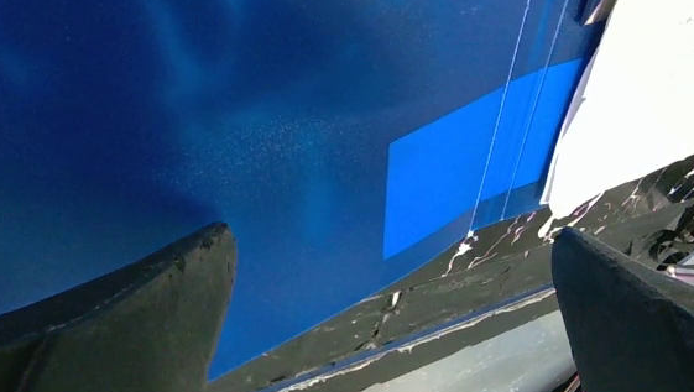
Tell me the distance from the viewpoint to the spot at pixel [402, 110]. Answer in a sentence. The depth of the spot at pixel [402, 110] is 17 centimetres.
Straight-line distance, the spot at pixel [577, 111] to the spot at pixel [443, 193]? Answer in a sentence. The direct distance between the spot at pixel [577, 111] and the spot at pixel [443, 193] works out to 6 centimetres.
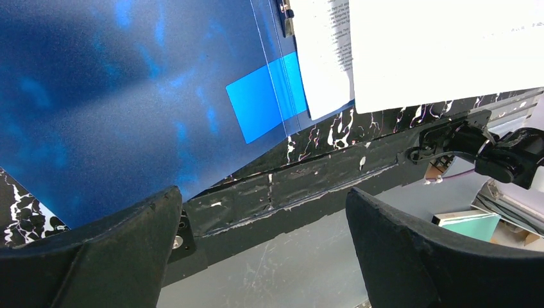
Tell me the distance from the viewpoint to the spot at pixel [512, 139]. Answer in a sentence. The depth of the spot at pixel [512, 139] is 43 centimetres.
Straight-line distance, the spot at pixel [83, 244] to the spot at pixel [211, 185]? Answer in a sentence. The direct distance between the spot at pixel [83, 244] and the spot at pixel [211, 185] works out to 25 centimetres.
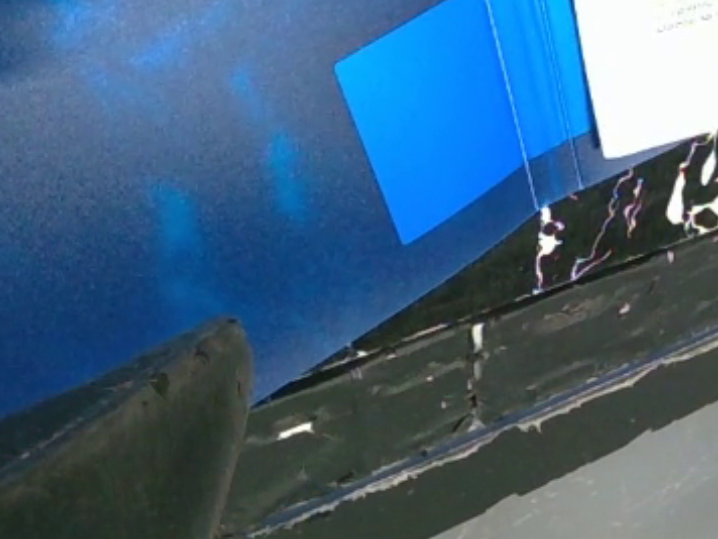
Tell me the distance from the viewpoint to the spot at pixel [128, 182]. Answer in a sentence. The depth of the spot at pixel [128, 182] is 25 centimetres.
Straight-line distance, the spot at pixel [128, 182] to the spot at pixel [247, 17]? Answer in a sentence. The direct distance between the spot at pixel [128, 182] and the spot at pixel [247, 17] works out to 5 centimetres.
